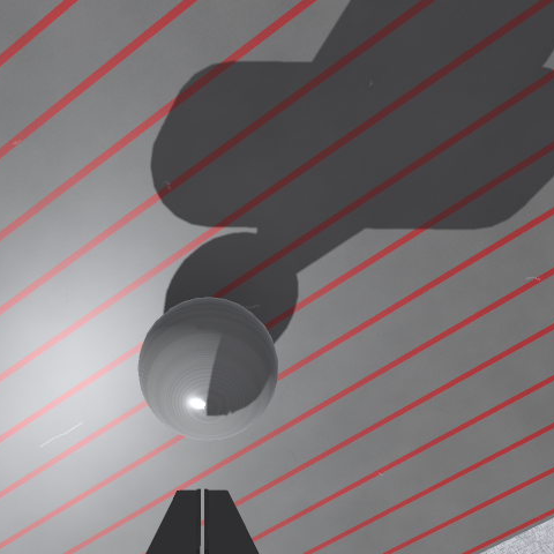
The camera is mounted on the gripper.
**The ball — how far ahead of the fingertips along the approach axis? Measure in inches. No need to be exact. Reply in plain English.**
I'd say 1 in.

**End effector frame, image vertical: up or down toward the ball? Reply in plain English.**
Head up to aim at the ball.

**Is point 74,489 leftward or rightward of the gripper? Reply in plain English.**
For point 74,489, it's left.

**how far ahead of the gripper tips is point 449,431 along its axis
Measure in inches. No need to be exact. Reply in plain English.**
3 in or so.

